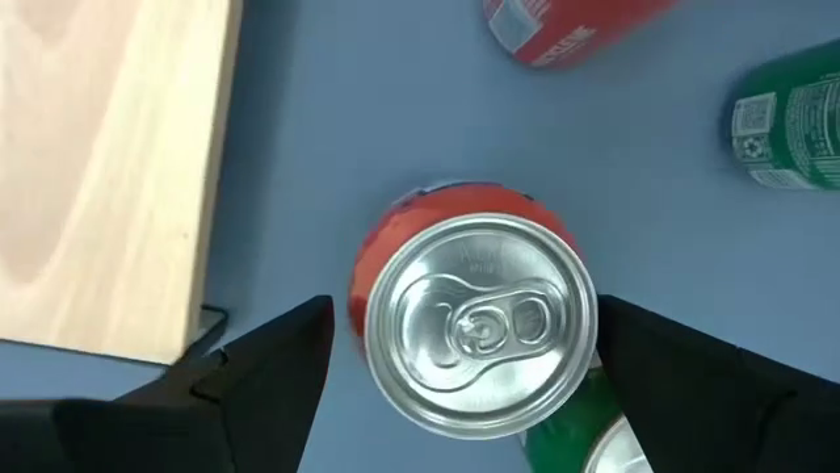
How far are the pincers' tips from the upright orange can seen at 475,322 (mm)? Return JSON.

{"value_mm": 12}

